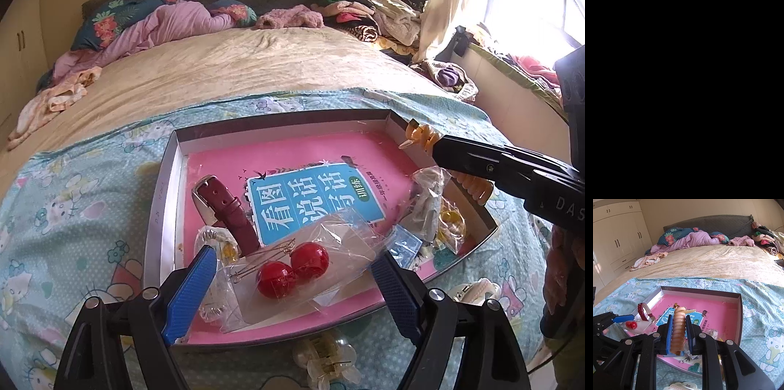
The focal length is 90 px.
**Question:** Compute the depth of pixel [677, 273] in camera coordinates. I need it in centimetres. Leave out the unit.
**Answer:** 52.7

**Question:** Compute the depth of the orange spiral hair clip at [679, 328] in camera coordinates. I need it in centimetres. Leave out the unit.
**Answer:** 10.6

**Question:** Compute the depth of pixel [695, 261] in camera coordinates. I need it in centimetres. Leave out the unit.
**Answer:** 65.4

**Question:** Compute the depth of pixel [643, 306] in camera coordinates. I need it in centimetres. Leave out the unit.
**Answer:** 21.9

**Question:** Compute the depth of pixel [626, 268] in camera coordinates. I need it in centimetres. Leave out the unit.
**Answer:** 188.6

**Question:** Compute the depth of pixel [692, 234] in camera coordinates. I need it in centimetres. Leave out the unit.
**Answer:** 120.2

**Question:** Which object lies further away from the lens, pixel [619, 300] or pixel [739, 288]?
**Answer:** pixel [619, 300]

